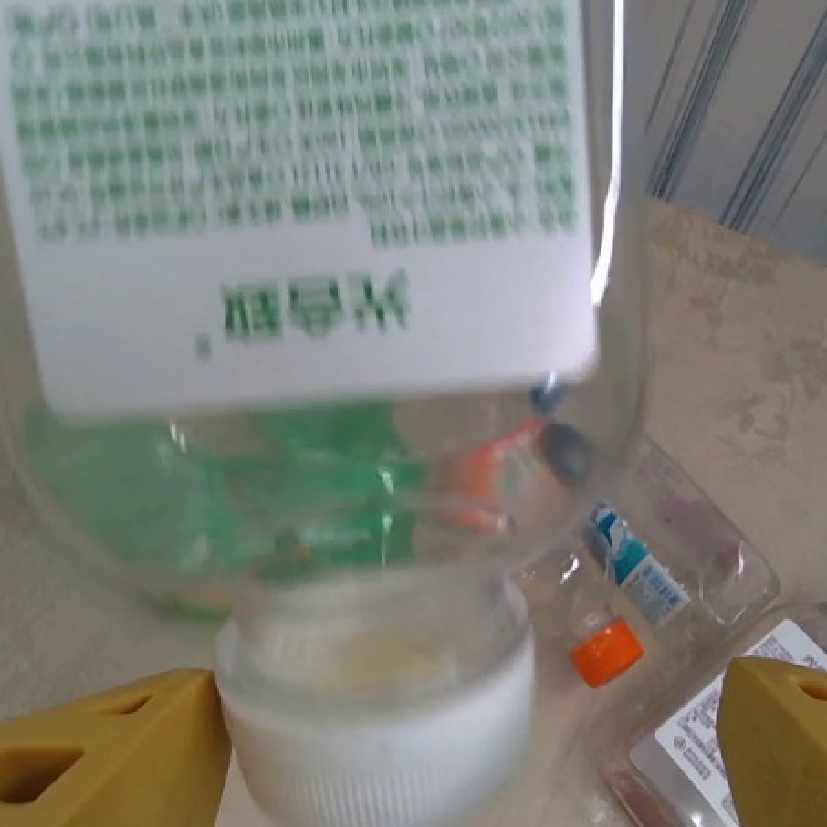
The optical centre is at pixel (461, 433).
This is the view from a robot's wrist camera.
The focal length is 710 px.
How is the bottle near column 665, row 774 positioned relative to the gripper's fingertips? Answer with x, y, z in inches, where the camera axes are x right, y down, z forward.

[3.2, 4.2, 7.7]

Relative to the point where the closed fingertips meet, find the position of the white label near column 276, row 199 along the camera axes x right, y down, z forward. Give the answer in inches.

[-0.7, -2.2, -1.2]

